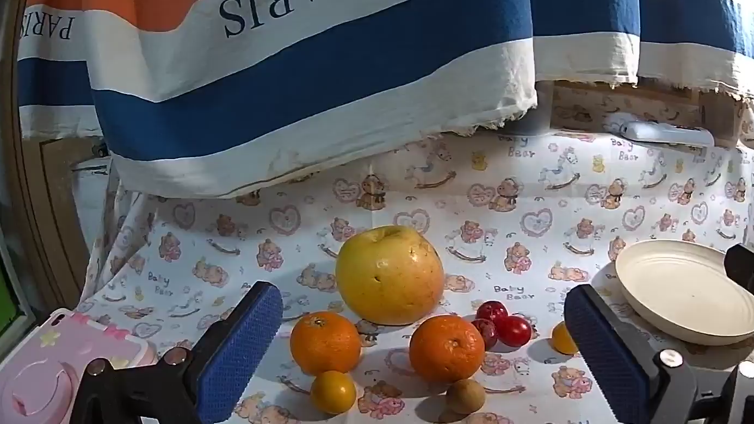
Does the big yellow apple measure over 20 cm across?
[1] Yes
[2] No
2

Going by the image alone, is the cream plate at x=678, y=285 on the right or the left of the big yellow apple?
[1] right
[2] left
1

